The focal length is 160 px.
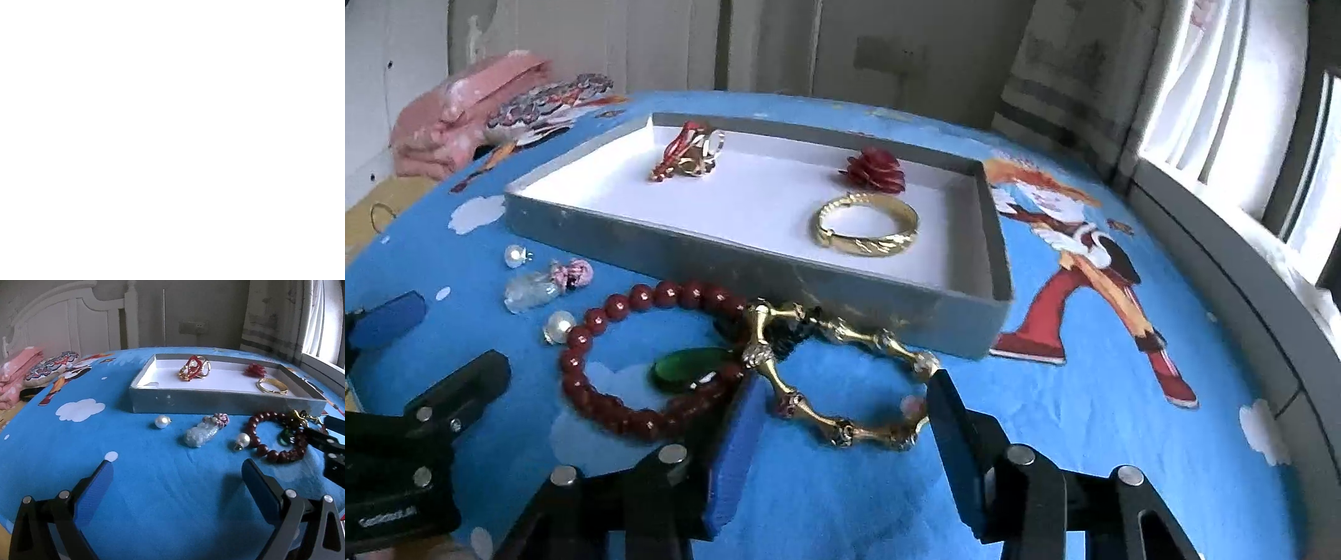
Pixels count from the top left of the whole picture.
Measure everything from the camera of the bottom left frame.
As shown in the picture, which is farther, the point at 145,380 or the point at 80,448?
the point at 145,380

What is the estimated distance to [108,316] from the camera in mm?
787

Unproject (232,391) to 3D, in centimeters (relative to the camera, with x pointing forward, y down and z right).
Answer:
(16.1, -3.1, 6.6)

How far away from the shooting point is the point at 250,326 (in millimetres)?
639

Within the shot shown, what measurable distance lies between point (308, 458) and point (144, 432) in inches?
7.10

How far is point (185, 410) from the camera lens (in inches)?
7.05

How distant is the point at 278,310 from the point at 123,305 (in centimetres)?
89.5

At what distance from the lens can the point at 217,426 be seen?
148 mm

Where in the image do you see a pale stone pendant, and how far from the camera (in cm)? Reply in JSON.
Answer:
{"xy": [199, 434], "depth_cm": 13.9}

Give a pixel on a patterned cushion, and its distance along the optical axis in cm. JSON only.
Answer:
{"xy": [51, 368], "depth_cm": 57.0}

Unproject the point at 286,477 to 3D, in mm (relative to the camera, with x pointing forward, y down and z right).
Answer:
(104, 52, 100)

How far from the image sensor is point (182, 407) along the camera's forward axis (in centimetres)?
17.7

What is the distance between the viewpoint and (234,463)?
0.404 feet

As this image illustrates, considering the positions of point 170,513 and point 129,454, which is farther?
point 129,454

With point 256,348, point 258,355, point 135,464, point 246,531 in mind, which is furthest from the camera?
point 256,348

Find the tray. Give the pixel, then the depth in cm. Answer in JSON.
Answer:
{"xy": [203, 401], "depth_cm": 17.0}

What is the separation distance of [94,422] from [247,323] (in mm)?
867

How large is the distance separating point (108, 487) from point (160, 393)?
108mm

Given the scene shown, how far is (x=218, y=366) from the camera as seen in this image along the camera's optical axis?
30.6 cm

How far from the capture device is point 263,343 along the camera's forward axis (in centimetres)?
62.3
